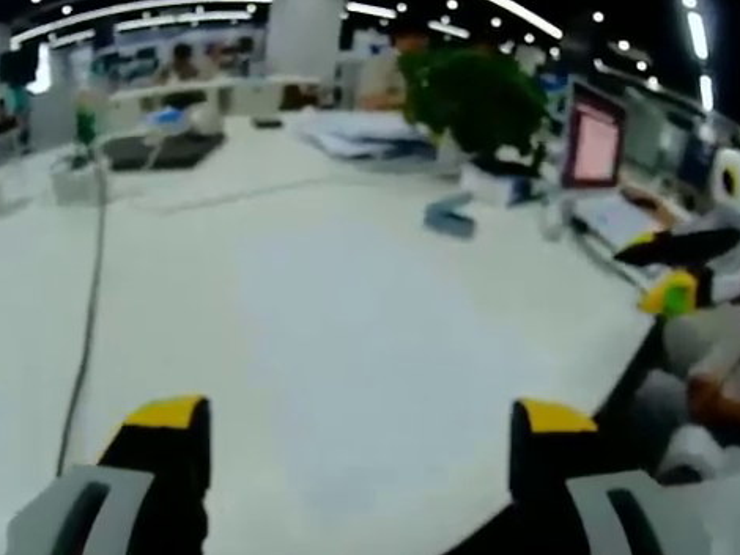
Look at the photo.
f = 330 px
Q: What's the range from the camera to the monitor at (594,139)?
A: Its depth is about 55.5 cm.
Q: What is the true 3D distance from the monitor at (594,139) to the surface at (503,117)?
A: It's about 24.8 cm.
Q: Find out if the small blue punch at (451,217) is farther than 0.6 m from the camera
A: no
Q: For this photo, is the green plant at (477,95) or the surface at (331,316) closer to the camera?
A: The surface at (331,316), it seems.
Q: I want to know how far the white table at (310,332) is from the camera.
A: 27.0 cm or so.
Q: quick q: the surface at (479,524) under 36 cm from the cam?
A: yes
